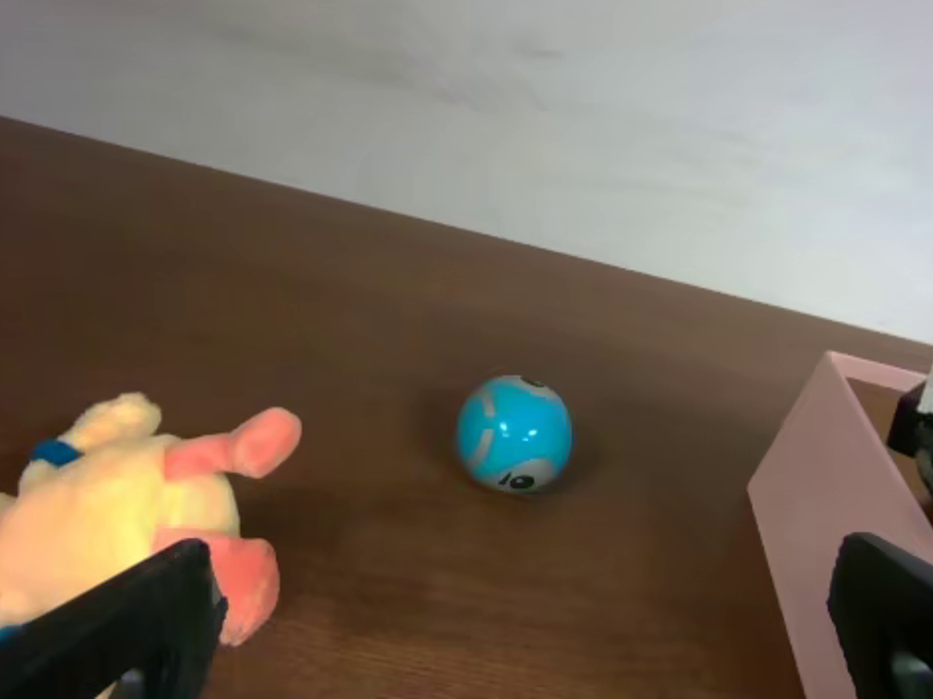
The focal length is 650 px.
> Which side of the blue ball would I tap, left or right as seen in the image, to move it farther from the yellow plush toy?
Left
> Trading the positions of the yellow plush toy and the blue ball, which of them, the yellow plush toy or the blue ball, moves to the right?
The yellow plush toy
